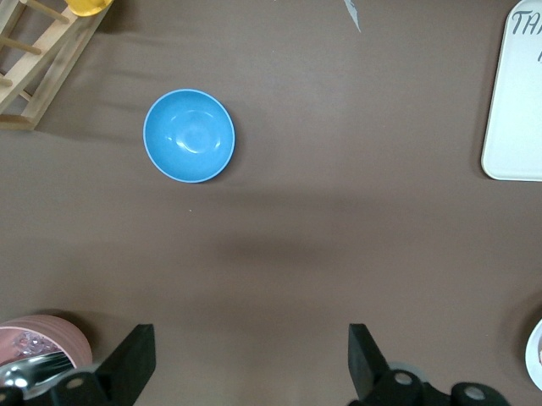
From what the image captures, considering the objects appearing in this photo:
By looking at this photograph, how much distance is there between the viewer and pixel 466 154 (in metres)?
0.53

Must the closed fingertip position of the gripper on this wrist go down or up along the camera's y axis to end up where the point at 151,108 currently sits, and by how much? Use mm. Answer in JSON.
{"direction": "up", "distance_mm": 204}

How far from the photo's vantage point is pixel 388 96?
20.16 inches

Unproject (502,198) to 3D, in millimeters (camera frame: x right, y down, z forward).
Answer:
(381, -14, 541)

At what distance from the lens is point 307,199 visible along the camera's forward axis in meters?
0.55

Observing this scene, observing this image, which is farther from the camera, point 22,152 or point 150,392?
point 150,392

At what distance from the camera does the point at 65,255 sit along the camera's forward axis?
0.58 metres

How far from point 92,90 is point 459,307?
72.9 centimetres

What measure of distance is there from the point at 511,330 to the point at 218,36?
718mm

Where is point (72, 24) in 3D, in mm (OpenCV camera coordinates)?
(-284, -257, 459)

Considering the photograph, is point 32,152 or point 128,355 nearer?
point 128,355

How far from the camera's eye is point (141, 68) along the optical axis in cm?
51.2

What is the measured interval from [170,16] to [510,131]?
22.04 inches

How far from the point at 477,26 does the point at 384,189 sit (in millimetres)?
276

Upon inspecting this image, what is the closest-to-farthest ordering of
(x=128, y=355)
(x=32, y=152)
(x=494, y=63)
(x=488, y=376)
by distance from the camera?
1. (x=128, y=355)
2. (x=494, y=63)
3. (x=32, y=152)
4. (x=488, y=376)

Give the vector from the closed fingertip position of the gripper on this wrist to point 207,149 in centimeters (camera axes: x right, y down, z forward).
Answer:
(-9.5, -15.4, 36.1)

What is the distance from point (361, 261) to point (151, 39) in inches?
19.62

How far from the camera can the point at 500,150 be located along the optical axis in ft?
1.71

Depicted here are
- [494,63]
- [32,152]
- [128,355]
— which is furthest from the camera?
[32,152]

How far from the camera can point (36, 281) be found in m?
0.59

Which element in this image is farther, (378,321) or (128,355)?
(378,321)

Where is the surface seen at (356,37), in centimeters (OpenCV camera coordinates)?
(12.6, -25.7, 49.5)

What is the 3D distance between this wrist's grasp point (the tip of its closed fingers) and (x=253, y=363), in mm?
515

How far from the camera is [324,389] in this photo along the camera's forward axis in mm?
630

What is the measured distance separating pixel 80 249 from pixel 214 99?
36.3cm

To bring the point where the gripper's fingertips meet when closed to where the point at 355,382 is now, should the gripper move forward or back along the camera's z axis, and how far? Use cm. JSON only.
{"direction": "back", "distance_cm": 2.7}

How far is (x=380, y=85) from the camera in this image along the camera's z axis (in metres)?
0.51
